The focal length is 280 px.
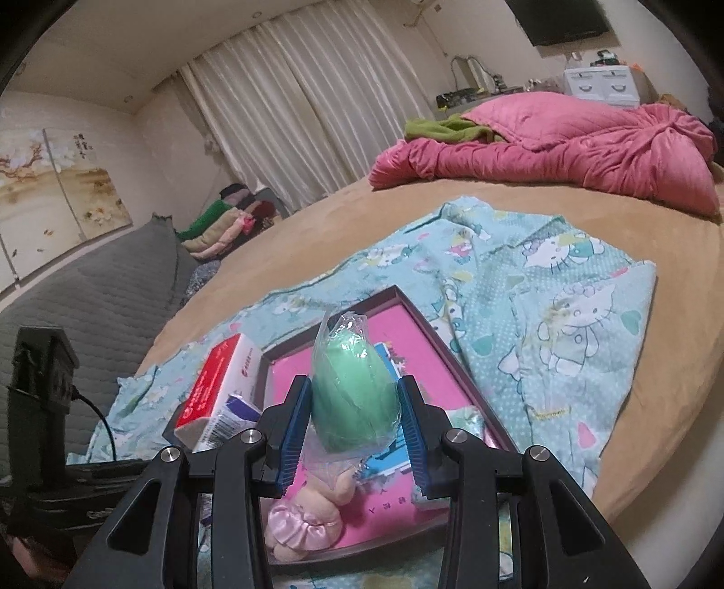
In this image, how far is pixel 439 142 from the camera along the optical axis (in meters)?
0.829

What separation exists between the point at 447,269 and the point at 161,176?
3.036 metres

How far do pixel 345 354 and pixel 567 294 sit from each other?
269 mm

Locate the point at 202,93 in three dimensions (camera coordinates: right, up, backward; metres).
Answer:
(-1.581, 2.214, -1.876)

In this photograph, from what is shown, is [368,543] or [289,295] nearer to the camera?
[368,543]

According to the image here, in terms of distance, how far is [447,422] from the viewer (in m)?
0.086

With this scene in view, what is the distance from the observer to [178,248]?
1.589m

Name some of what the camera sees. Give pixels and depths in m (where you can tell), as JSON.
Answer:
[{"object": "beige plush toy", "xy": [317, 494], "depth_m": 0.173}, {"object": "clear wrapper", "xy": [353, 394]}]

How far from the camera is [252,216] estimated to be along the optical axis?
192.2cm

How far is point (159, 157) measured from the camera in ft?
6.757

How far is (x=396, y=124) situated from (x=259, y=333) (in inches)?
113.74

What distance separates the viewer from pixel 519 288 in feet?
0.960

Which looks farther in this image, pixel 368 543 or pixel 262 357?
pixel 262 357

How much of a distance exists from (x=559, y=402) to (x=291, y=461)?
210mm

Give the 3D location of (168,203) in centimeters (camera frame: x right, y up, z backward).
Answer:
(-180.9, 101.9, -208.9)

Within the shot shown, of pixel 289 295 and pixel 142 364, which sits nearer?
pixel 289 295

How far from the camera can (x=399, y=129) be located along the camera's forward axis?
253.9 cm

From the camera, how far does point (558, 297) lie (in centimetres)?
24.7
